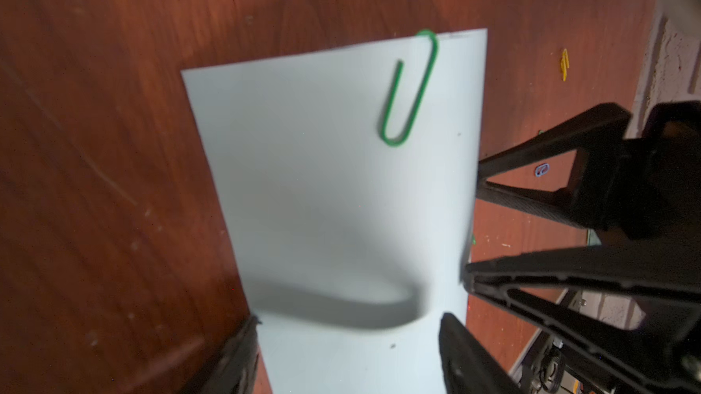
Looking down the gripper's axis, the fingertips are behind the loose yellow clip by 18 centimeters.
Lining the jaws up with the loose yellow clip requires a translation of 18 centimeters to the right and 6 centimeters up.
